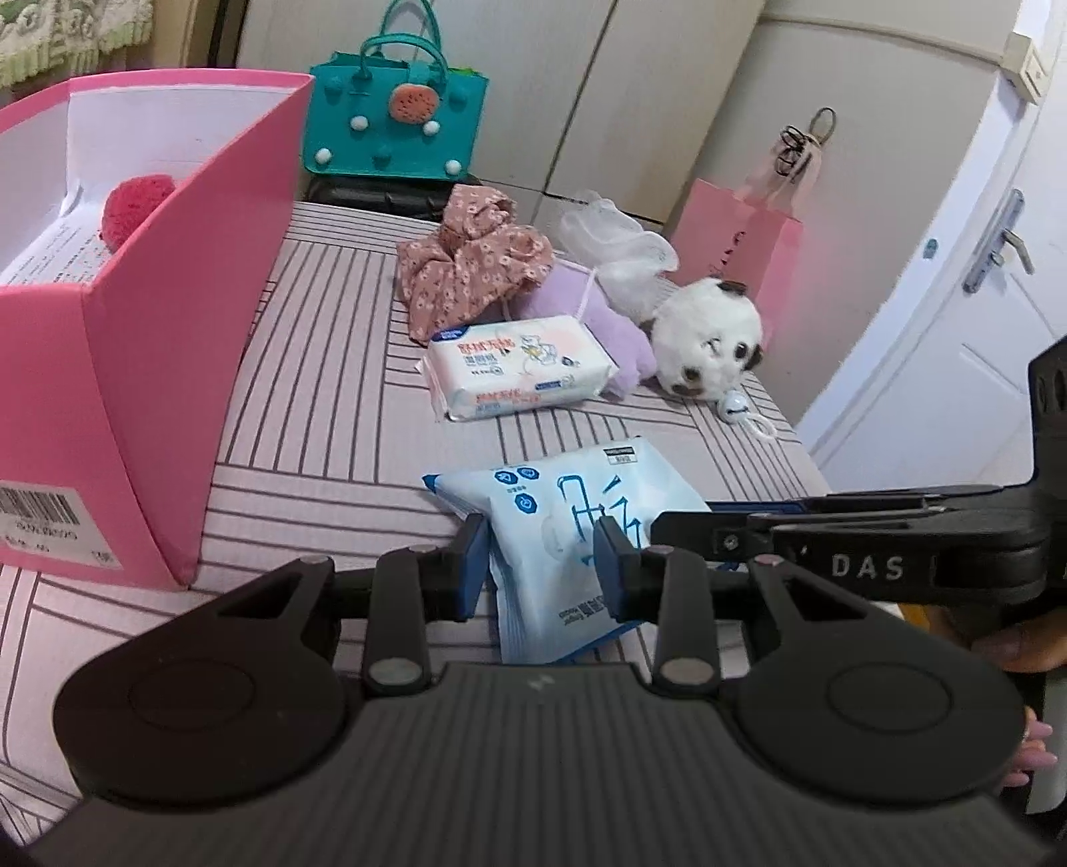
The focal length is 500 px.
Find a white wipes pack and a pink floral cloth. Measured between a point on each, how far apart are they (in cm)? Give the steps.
White wipes pack: at (498, 368), depth ≈ 22.4 cm
Pink floral cloth: at (479, 260), depth ≈ 23.9 cm
Gap in the image plane ≈ 5.7 cm
Depth gap = 23.9 − 22.4 = 1.5 cm
Distance = √(gap in the image plane² + depth gap²) = √(5.7² + 1.5²) = 5.9 cm
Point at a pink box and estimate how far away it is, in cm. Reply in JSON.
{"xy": [120, 353], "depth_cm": 7.4}
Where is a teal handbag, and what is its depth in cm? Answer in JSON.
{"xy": [379, 115], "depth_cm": 68.2}
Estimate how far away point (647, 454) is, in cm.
21.7
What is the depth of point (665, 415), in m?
0.288
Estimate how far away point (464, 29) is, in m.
0.743
